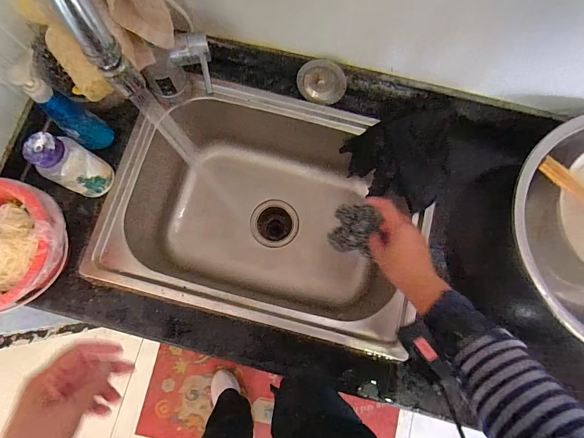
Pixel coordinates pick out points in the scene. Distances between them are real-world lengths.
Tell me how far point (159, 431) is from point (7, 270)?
3.233 feet

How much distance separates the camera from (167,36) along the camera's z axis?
12.66 inches

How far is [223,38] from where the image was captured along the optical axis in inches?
22.30

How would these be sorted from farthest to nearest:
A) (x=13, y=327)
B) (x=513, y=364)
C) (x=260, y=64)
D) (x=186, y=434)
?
(x=186, y=434)
(x=13, y=327)
(x=260, y=64)
(x=513, y=364)

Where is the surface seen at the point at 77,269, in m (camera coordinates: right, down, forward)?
(-0.344, 0.081, 0.536)

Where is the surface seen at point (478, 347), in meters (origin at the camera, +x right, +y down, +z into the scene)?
(0.202, 0.139, 0.362)

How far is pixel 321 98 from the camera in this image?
595 mm

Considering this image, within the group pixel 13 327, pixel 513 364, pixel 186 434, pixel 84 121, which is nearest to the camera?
pixel 513 364

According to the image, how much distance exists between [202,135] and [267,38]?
26.1 cm

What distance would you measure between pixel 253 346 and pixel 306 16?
1.778 feet

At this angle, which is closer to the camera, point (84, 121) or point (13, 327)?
point (84, 121)

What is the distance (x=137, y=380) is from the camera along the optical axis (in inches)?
47.99

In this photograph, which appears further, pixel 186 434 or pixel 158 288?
pixel 186 434

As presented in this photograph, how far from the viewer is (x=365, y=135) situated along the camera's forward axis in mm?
620

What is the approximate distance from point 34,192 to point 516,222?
0.660 metres

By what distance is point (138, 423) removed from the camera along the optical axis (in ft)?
3.878

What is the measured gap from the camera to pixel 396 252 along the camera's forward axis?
47.1cm

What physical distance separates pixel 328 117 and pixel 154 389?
1.138 m

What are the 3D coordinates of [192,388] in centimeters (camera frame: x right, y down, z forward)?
(-35.4, 60.5, 119.0)

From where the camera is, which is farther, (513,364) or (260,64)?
(260,64)

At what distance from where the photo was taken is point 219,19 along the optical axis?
1.783ft

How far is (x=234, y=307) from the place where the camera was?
0.538 meters

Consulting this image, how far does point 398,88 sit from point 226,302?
45.9cm
